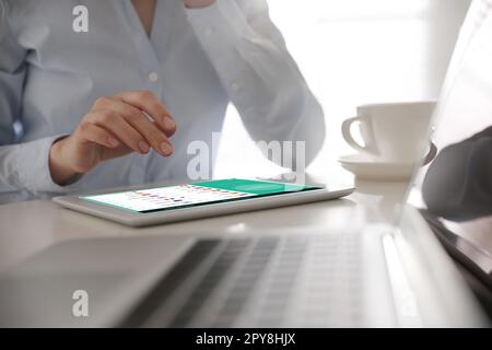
Prompt: What's the camera's distance to the white tablet at (x=196, y=200)? No need to be exact.
Response: about 63 cm

Prompt: Give an estimate of the distance between the tablet screen at (x=194, y=194) and the white saucer at (x=376, y=168). No need to be exact.
Response: about 21 cm

Prompt: What's the depth to the white coffee cup? No need to be exact.
Response: about 77 cm

Prompt: Compute the depth of the tablet screen at (x=194, y=194) in camera coordinates. No need to be exact.
Response: about 66 cm

Prompt: Based on this photo, what's the distance between pixel (x=28, y=32) and the laptop keyboard at (x=261, y=284)? No need to be exact.
Response: about 66 cm

